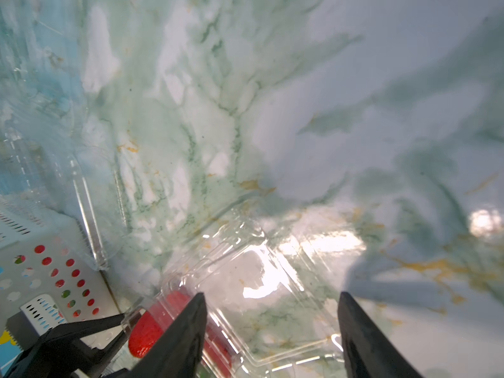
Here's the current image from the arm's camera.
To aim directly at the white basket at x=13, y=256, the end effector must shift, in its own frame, down.
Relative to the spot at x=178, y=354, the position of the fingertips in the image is higher.
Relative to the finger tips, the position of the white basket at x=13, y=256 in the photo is higher.
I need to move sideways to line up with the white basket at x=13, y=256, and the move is 24.7 centimeters to the left.
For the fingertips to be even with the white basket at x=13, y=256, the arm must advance 9.2 centimeters.
